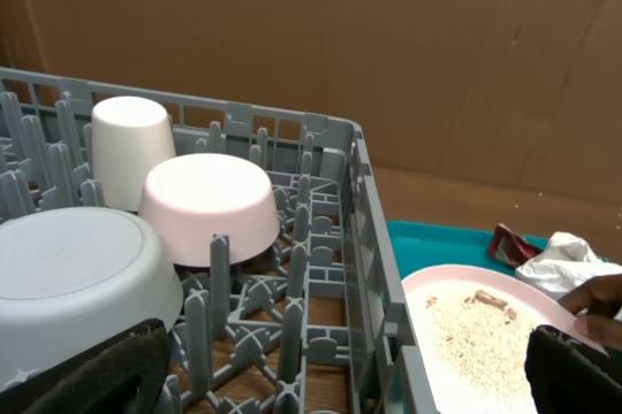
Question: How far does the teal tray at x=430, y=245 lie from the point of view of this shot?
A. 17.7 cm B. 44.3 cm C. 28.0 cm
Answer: B. 44.3 cm

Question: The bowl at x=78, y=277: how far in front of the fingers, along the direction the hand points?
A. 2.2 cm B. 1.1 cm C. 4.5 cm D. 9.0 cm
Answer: D. 9.0 cm

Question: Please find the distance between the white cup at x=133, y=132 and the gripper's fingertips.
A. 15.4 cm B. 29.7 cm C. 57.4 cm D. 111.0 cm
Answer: B. 29.7 cm

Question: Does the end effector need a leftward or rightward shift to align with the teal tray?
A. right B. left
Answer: A. right

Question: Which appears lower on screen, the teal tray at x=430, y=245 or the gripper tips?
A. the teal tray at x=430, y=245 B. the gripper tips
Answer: B. the gripper tips

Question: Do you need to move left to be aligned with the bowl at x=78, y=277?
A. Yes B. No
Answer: A. Yes

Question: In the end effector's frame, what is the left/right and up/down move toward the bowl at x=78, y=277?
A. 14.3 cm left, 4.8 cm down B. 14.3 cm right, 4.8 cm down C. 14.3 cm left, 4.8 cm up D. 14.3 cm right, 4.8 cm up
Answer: A. 14.3 cm left, 4.8 cm down

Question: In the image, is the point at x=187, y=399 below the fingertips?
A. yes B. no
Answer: A. yes

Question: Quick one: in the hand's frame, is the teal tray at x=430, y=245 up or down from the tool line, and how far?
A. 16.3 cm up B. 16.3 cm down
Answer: B. 16.3 cm down

